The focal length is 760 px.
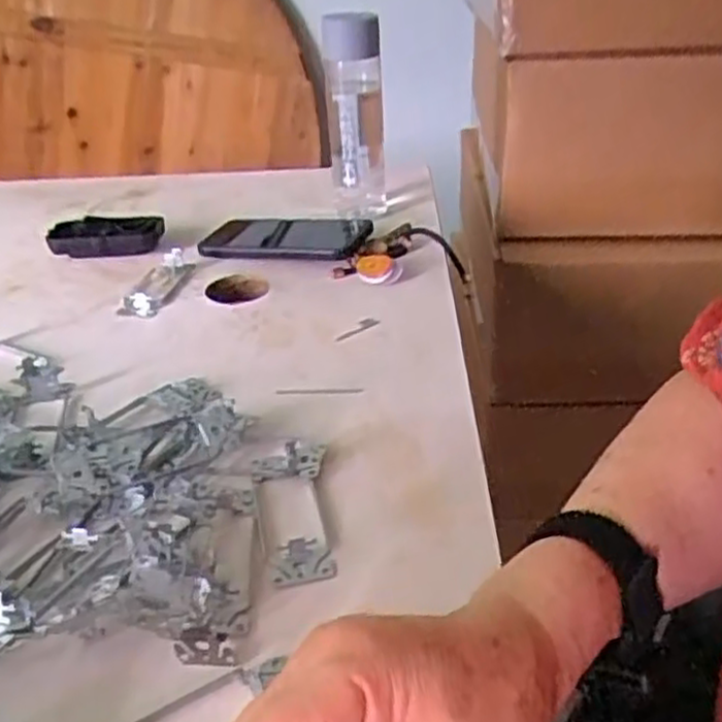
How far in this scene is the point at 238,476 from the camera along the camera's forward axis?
457mm

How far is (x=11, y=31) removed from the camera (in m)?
1.440

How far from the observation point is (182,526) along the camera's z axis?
416 millimetres

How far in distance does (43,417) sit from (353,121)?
0.363m

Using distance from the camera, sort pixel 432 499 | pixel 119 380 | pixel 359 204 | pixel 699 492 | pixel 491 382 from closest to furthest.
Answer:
pixel 699 492 → pixel 432 499 → pixel 119 380 → pixel 359 204 → pixel 491 382

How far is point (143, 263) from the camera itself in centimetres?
71.4

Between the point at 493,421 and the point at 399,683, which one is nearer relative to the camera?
the point at 399,683

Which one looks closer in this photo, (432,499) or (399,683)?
(399,683)

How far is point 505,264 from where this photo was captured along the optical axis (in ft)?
2.821

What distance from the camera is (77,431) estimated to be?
468 mm

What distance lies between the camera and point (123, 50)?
1348mm

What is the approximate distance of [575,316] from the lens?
3.016 feet

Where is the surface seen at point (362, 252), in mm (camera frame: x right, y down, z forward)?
(1, -95, 667)

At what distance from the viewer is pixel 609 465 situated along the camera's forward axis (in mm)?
360

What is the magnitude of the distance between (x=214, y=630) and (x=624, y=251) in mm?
685

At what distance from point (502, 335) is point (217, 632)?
0.637 m

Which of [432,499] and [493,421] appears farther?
[493,421]

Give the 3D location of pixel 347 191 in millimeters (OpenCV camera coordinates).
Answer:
(-14, -166, 746)

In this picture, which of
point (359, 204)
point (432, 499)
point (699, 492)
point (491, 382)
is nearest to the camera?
point (699, 492)

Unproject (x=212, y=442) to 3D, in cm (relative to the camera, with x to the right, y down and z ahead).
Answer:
(-8.9, 4.9, 45.6)

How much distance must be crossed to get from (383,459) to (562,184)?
498mm

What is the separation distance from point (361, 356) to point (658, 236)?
0.482m
